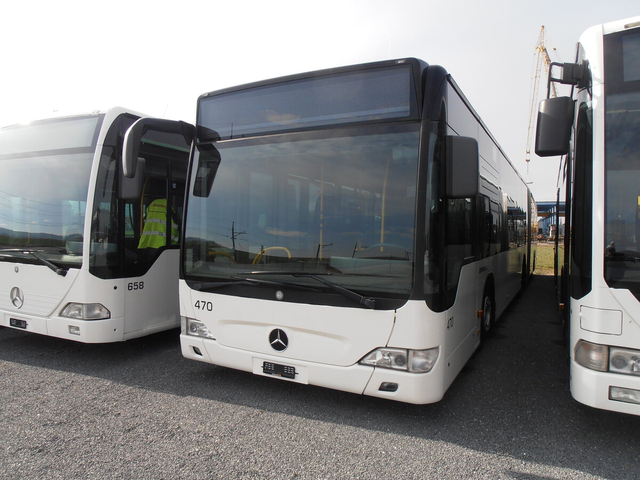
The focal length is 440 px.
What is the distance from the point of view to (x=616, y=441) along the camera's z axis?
3.38 m

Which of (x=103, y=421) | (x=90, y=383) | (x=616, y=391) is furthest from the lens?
(x=90, y=383)

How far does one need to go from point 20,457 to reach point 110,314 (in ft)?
6.46

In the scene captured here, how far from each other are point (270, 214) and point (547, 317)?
21.3 feet

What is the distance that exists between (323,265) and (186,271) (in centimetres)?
150

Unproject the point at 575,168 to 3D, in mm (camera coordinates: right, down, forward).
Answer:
(1938, -545, 3359)

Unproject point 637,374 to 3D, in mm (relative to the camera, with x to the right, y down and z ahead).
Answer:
(2089, 886, 2910)

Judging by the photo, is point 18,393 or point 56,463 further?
point 18,393

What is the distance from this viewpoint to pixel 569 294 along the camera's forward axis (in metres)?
3.80

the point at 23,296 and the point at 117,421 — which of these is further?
the point at 23,296

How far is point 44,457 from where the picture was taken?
10.0 ft

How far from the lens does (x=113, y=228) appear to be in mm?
4855

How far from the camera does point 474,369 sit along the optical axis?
5078 millimetres

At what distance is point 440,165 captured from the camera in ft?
11.2

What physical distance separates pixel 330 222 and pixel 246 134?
4.01 ft

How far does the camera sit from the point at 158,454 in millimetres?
3121

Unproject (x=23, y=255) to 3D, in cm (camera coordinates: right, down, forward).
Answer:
(-345, 18, 514)

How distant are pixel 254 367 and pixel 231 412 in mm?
415

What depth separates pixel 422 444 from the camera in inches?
131

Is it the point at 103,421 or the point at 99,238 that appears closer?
the point at 103,421

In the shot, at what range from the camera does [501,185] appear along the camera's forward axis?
6852mm

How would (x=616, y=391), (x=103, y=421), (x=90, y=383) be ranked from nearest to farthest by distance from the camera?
(x=616, y=391)
(x=103, y=421)
(x=90, y=383)

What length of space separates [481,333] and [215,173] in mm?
3720
